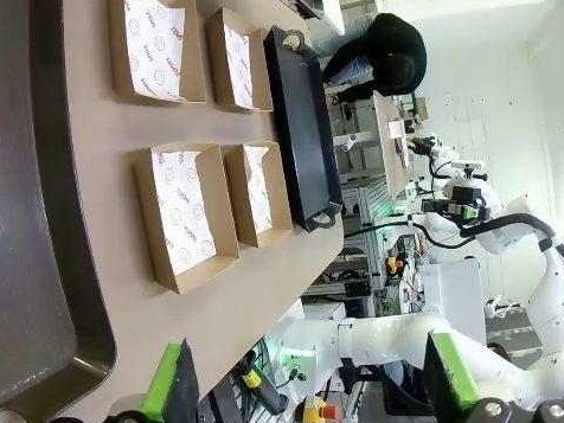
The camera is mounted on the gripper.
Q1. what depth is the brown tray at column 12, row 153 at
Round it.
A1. 27 cm

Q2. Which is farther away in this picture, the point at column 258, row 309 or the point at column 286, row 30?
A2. The point at column 286, row 30

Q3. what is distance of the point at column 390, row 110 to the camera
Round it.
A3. 256 cm

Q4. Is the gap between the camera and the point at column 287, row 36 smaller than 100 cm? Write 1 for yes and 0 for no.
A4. 1

